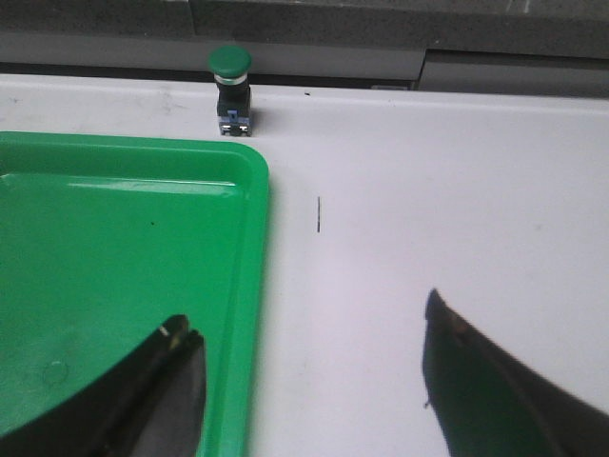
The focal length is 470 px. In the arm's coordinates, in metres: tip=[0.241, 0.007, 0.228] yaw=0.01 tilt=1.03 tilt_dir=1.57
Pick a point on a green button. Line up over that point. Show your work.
Green button: at (229, 61)
Spot straight below the gripper: below the image
Offset right in the image ≈ -0.063 m
Offset up in the image ≈ 0.302 m
Image right, in the arm's axes = (cos(yaw), sin(yaw)) = (cos(0.01), sin(0.01)) = (1.000, 0.010)
Image up, in the arm's axes = (-sin(yaw), cos(yaw)) = (-0.010, 1.000)
Move = offset right × image right + offset up × image up = -0.063 × (1.000, 0.010) + 0.302 × (-0.010, 1.000) = (-0.066, 0.301) m
New position = tip + move = (0.241, 0.007) + (-0.066, 0.301) = (0.175, 0.308) m
Distance to move = √((-0.066)² + 0.301²) = 0.308 m
Lined up before moving (within 0.02 m)? 0.308 ≥ 0.02, so no
